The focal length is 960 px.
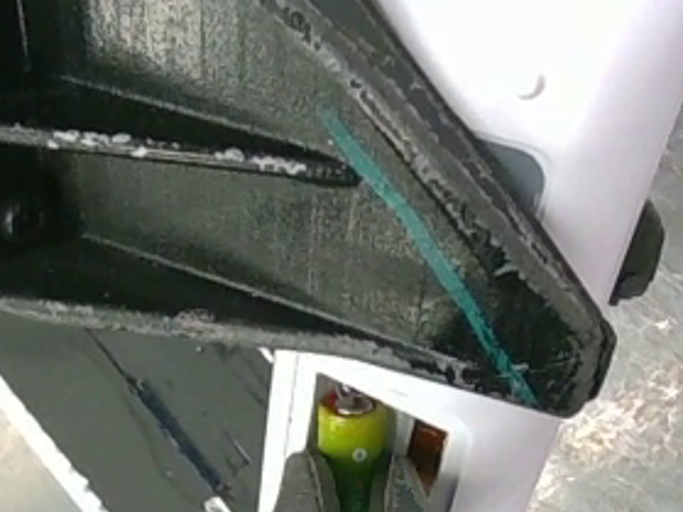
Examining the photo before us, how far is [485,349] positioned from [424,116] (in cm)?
2.7

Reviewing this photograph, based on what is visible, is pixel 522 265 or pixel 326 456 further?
pixel 326 456

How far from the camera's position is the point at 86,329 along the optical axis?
405 millimetres

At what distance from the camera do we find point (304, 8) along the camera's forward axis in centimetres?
9.6

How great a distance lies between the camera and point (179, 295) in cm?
12.3

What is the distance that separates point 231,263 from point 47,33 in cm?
3.4

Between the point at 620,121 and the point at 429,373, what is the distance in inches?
1.40

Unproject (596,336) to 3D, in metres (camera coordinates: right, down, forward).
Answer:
(0.029, 0.009, 0.106)

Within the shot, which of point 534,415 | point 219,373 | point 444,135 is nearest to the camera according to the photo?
point 444,135

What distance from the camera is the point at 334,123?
103mm

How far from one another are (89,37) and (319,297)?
0.131ft

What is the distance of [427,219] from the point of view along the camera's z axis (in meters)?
0.104

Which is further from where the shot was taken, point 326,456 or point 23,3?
point 326,456

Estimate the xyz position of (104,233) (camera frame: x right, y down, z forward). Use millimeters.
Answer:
(-32, -3, 130)

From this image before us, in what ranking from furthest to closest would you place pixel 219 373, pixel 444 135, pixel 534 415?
pixel 219 373 > pixel 534 415 > pixel 444 135

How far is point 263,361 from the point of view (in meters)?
0.380

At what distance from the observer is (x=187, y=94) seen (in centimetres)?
11.2

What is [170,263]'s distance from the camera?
12.7 centimetres

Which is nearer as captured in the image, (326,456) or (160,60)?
(160,60)

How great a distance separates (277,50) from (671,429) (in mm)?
265

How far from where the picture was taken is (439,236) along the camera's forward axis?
10.5 centimetres

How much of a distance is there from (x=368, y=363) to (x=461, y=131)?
0.029 m

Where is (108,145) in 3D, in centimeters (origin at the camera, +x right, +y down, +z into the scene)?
(-2.6, -1.2, 11.2)
